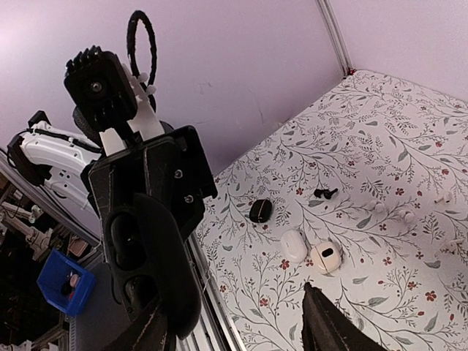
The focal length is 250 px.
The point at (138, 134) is 34.2 centimetres above the tabletop.
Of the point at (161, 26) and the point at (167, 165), the point at (161, 26) is higher.
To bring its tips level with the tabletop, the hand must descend 30.5 centimetres.
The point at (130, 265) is 33.2 centimetres above the tabletop.
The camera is 39.5 centimetres above the tabletop.
